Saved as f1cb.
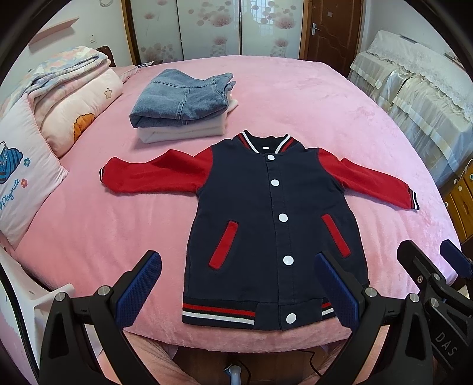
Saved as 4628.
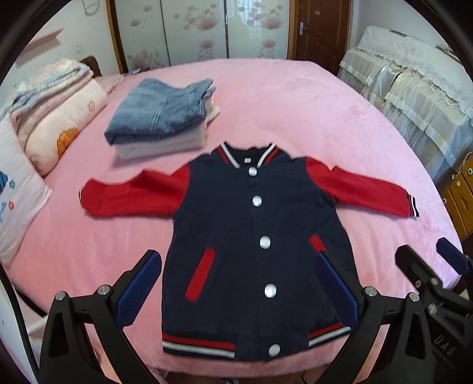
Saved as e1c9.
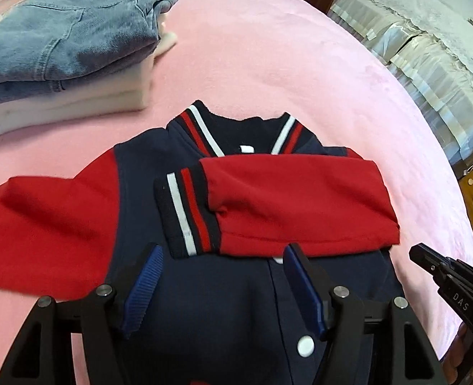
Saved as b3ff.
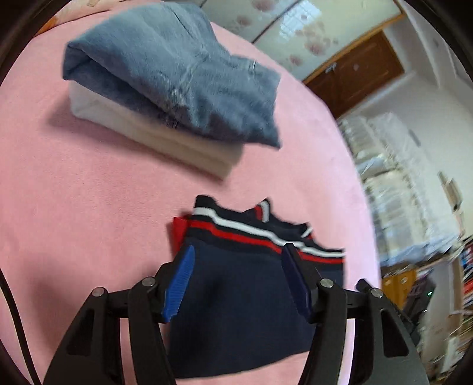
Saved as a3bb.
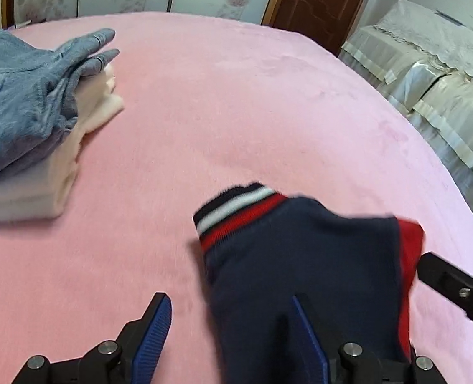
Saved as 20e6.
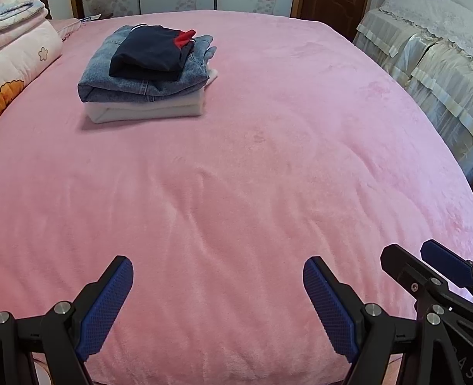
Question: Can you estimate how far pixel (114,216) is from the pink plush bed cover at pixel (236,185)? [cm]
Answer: 19.3

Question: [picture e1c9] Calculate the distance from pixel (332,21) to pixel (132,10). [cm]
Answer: 105.4

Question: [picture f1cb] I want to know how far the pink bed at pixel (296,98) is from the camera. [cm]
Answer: 60.4

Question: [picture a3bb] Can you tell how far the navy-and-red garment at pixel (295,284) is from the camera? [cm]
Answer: 13.7

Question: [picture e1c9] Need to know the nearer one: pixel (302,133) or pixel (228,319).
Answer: pixel (228,319)

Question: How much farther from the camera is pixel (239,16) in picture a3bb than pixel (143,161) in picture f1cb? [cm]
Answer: 118.8

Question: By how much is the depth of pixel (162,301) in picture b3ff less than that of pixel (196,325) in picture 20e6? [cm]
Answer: 18.5

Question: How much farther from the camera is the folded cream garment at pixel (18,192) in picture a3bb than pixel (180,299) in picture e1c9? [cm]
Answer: 2.5

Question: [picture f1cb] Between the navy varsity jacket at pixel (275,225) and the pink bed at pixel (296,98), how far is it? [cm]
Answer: 56.5

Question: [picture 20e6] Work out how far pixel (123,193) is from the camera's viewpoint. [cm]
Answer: 34.7

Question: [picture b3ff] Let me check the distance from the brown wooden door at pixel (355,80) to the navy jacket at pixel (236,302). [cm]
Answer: 305.1

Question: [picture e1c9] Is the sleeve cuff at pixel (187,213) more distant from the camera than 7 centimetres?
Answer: yes

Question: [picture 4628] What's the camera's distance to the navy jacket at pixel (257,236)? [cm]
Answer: 28.4

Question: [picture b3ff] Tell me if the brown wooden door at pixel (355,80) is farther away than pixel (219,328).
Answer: yes

